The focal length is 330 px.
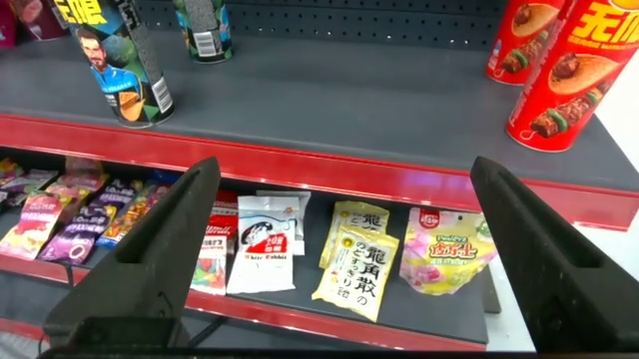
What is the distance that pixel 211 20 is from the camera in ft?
1.533

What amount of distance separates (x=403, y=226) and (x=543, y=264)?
71.9 cm

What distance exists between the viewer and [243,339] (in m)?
1.008

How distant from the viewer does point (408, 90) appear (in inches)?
17.27

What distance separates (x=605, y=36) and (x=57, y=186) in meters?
1.113

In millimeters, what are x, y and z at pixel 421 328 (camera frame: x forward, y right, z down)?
(639, 201, 291)

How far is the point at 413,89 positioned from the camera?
441mm

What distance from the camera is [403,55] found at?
523 mm

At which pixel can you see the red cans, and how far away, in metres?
[569, 75], 0.292 metres

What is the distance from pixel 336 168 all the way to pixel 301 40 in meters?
0.331

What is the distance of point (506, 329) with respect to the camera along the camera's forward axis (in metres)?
1.155

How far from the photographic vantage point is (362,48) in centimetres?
54.5

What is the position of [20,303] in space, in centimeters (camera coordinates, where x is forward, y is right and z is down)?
(88.6, -80.6, 33.6)

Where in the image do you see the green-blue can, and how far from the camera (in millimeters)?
(125,65), 318 millimeters

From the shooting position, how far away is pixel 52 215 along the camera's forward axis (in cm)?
79.9

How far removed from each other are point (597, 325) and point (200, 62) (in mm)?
546

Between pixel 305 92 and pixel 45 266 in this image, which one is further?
pixel 45 266

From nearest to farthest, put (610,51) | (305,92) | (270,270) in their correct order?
(610,51) → (305,92) → (270,270)

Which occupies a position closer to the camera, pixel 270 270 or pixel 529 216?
pixel 529 216
